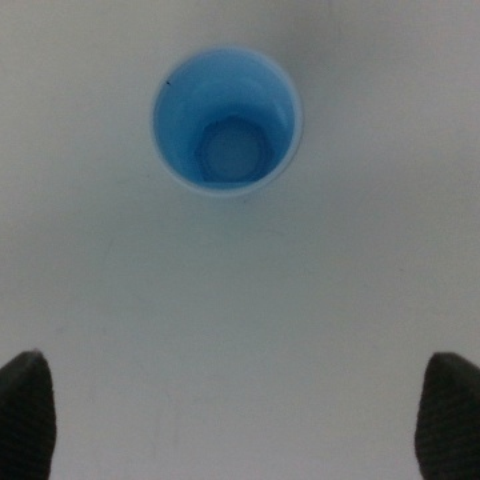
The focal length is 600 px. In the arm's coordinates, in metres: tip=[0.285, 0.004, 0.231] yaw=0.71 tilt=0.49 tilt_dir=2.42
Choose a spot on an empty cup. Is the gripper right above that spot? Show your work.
Empty cup: pixel (227, 123)
Spot straight below the gripper: (243, 354)
Gap right in the image ≈ -0.008 m
Gap up in the image ≈ 0.132 m
Image right, in the arm's axes = (cos(yaw), sin(yaw)) = (cos(0.71), sin(0.71)) = (0.758, 0.652)
Image up, in the arm's axes = (-sin(yaw), cos(yaw)) = (-0.652, 0.758)
Move = gap right · image right + gap up · image up = -0.008 · (0.758, 0.652) + 0.132 · (-0.652, 0.758) = (-0.092, 0.095) m
Target = tip + move = (0.285, 0.004) + (-0.092, 0.095) = (0.193, 0.099) m
Distance to move = √((-0.092)² + 0.095²) = 0.132 m
Lined up (within 0.02 m)? 0.132 ≥ 0.02, so no
